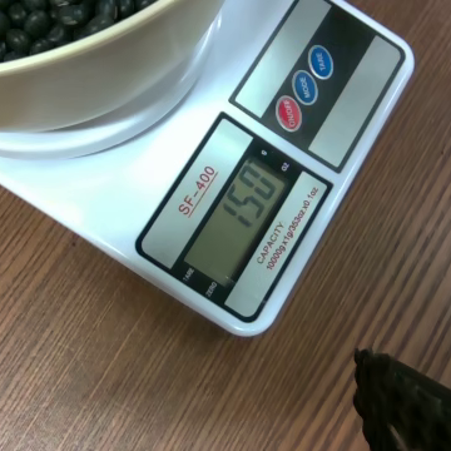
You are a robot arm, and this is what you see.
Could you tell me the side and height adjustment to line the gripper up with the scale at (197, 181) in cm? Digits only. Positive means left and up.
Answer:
[-0.9, 1.7]
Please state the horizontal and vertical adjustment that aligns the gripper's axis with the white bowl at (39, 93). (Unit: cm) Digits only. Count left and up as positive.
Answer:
[3.1, 5.8]
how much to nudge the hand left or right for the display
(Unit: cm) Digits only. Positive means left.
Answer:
-2.6
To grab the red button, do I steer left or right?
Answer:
right
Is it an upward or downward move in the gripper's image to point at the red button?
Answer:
up
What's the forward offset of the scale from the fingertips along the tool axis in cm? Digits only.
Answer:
8.4
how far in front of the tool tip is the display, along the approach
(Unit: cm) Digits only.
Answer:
7.7
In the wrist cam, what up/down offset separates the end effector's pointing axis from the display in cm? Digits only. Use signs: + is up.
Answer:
0.3
